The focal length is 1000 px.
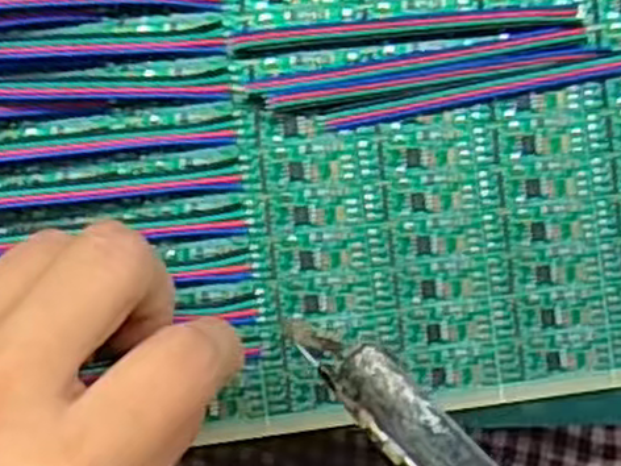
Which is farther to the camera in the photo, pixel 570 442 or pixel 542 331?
pixel 570 442

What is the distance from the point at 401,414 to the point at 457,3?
0.383ft

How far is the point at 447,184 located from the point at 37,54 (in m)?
0.116

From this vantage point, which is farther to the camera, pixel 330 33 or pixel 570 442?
pixel 570 442

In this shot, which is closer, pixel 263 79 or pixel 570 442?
pixel 263 79

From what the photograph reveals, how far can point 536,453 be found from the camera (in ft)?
1.423

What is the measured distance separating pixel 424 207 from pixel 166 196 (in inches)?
2.78

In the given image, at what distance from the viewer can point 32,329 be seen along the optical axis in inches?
7.89

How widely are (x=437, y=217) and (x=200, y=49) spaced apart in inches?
3.11

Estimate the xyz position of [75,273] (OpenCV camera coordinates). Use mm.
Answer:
(-50, 8, 208)

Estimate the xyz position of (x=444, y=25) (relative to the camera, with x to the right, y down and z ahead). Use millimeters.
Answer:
(36, -57, 275)

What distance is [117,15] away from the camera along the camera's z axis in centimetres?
26.2

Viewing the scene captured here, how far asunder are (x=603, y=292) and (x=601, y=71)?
62mm

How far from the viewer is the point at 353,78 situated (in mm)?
271

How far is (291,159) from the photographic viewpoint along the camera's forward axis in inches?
10.63

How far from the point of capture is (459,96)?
0.903 ft

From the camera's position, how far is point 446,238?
27.7cm

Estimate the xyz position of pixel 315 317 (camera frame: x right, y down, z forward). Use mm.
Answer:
(1, 23, 271)

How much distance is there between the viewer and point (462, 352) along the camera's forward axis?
27.7 cm

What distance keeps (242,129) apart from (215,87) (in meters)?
0.013

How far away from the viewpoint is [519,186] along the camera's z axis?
27.9 cm
